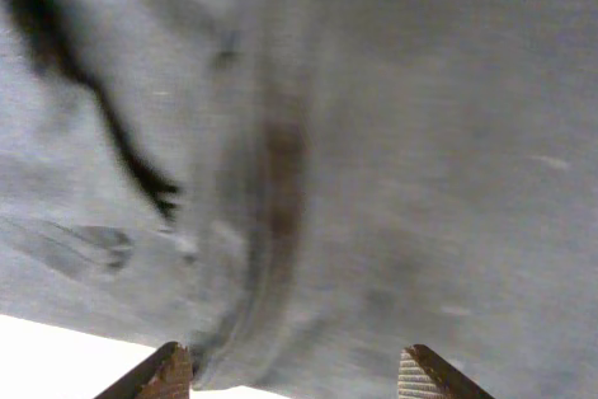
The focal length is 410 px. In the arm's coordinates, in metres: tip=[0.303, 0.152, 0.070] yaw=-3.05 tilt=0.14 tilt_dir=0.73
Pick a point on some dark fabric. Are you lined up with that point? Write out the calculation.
Dark fabric: at (425, 145)
Where the gripper would land: (316, 212)
Error right in the image ≈ 0.037 m
Error up in the image ≈ 0.028 m
Image right, in the arm's axes = (cos(yaw), sin(yaw)) = (cos(-3.05), sin(-3.05)) = (-0.996, -0.091)
Image up, in the arm's axes = (-sin(yaw), cos(yaw)) = (0.091, -0.996)
Move = error right * image right + error up * image up = 0.037 * (-0.996, -0.091) + 0.028 * (0.091, -0.996) = (-0.034, -0.031) m
New position = tip + move = (0.303, 0.152) + (-0.034, -0.031) = (0.269, 0.121) m
Distance to move = sqrt((-0.034)^2 + (-0.031)^2) = 0.046 m
Lined up (within 0.02 m)? 0.046 >= 0.02, so no
